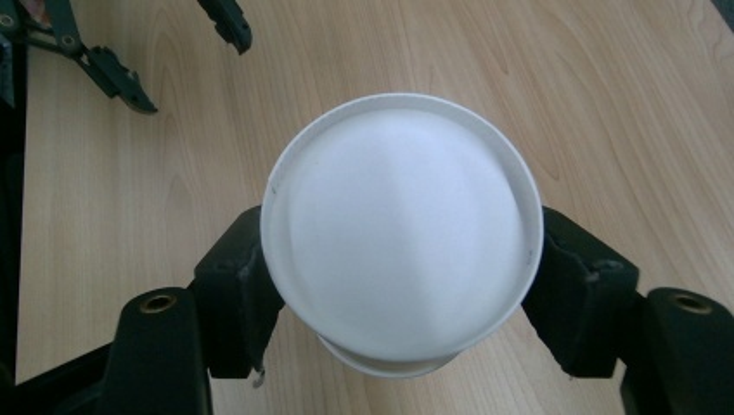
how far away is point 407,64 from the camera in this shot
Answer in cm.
32.0 centimetres
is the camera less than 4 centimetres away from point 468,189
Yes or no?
No
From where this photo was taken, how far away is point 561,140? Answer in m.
0.291 metres
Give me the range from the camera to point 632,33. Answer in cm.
31.8 centimetres
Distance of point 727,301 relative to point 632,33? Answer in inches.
8.7 inches
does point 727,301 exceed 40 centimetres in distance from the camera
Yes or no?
No
